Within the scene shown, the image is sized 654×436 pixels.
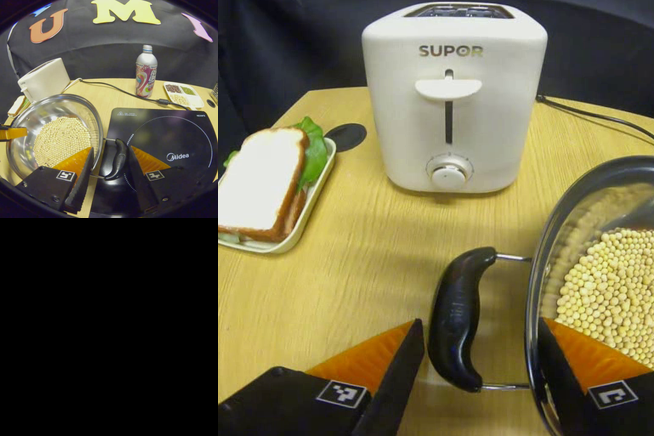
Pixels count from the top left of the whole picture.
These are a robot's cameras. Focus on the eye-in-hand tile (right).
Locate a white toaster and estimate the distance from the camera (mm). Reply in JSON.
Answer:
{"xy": [452, 96], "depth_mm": 132}

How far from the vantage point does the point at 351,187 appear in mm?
244

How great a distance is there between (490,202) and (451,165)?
0.061m

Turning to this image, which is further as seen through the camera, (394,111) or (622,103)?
(622,103)

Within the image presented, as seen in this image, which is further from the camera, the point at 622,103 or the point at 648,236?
the point at 622,103

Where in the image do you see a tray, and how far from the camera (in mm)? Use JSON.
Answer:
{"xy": [308, 206], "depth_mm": 212}

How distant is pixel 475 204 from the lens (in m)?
0.228

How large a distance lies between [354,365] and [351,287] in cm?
9.4

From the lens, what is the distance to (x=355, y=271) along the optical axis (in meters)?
0.195

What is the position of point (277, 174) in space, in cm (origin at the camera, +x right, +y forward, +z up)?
(-14.1, 20.7, 4.1)

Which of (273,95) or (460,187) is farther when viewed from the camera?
(273,95)

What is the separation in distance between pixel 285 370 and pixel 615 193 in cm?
23.5

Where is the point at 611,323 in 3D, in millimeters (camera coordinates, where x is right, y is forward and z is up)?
(119, 149, -87)

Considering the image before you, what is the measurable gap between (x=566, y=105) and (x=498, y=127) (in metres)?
0.254

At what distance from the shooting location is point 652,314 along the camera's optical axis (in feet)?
0.486

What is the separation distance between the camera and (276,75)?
0.430 metres

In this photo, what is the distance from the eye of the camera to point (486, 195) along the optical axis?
0.234m

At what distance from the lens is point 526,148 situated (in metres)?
0.274

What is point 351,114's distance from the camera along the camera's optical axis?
32.3 centimetres

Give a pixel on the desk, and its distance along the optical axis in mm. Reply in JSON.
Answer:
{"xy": [301, 308], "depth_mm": 177}
